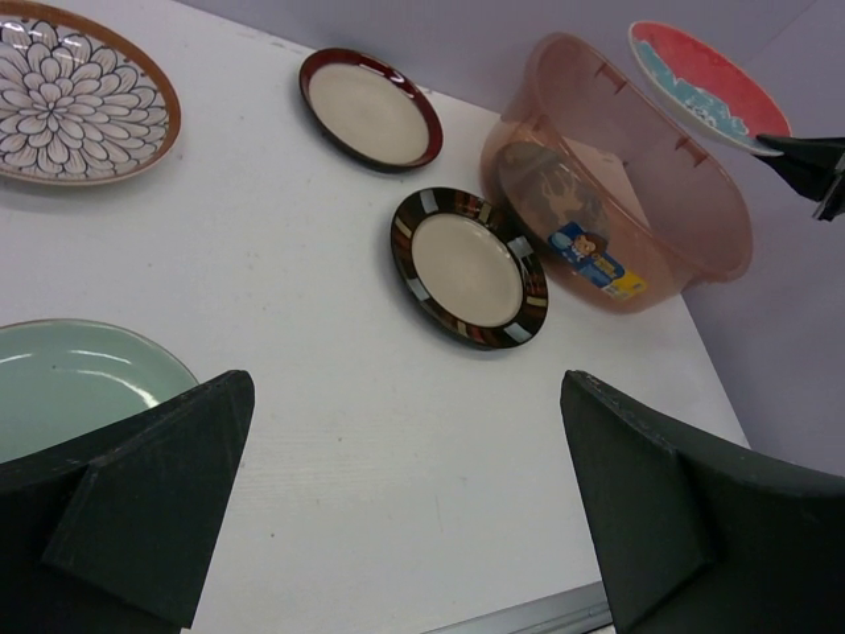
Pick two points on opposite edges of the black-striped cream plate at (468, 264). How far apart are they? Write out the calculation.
Actual size ~ 21.7 cm
Opposite edges: (424, 190), (515, 347)
Apparent size = sqrt((515 - 424)**2 + (347 - 190)**2) = 181 px
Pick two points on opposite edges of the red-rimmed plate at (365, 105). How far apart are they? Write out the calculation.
Actual size ~ 19.8 cm
Opposite edges: (303, 66), (437, 155)
Apparent size = sqrt((437 - 303)**2 + (155 - 66)**2) = 161 px
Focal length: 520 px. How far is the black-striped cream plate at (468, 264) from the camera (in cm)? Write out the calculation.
Distance from the camera = focal length * actual size / apparent size = 520 * 21.7 / 181 = 62.3 cm
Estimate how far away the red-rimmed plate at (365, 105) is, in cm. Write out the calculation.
Distance from the camera = focal length * actual size / apparent size = 520 * 19.8 / 161 = 64.0 cm
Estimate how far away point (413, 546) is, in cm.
43.9
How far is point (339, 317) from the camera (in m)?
0.507
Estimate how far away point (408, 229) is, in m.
0.586
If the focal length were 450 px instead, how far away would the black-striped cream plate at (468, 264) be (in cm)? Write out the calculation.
Distance from the camera = focal length * actual size / apparent size = 450 * 21.7 / 181 = 54.0 cm
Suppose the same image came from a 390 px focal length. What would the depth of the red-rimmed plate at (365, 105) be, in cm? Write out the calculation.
Distance from the camera = focal length * actual size / apparent size = 390 * 19.8 / 161 = 48.0 cm
